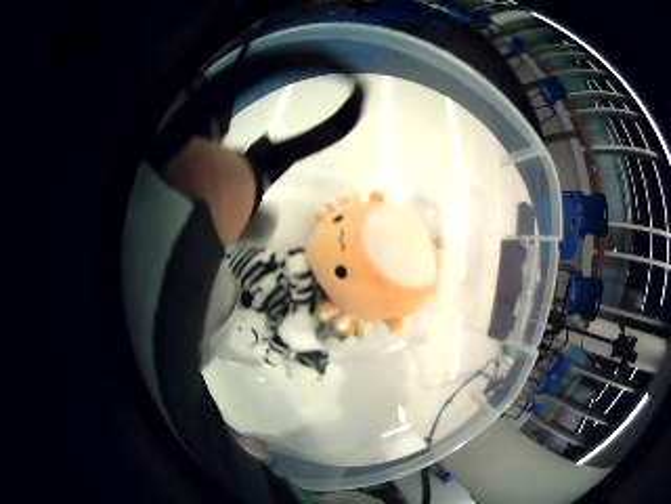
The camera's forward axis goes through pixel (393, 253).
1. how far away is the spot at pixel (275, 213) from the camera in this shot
17.0 cm
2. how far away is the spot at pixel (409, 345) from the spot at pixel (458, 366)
16.3 cm
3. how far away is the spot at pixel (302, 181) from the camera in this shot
18.3 cm
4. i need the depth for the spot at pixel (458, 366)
31.4 cm
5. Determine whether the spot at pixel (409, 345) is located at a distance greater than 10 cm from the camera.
yes
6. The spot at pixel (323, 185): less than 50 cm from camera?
yes
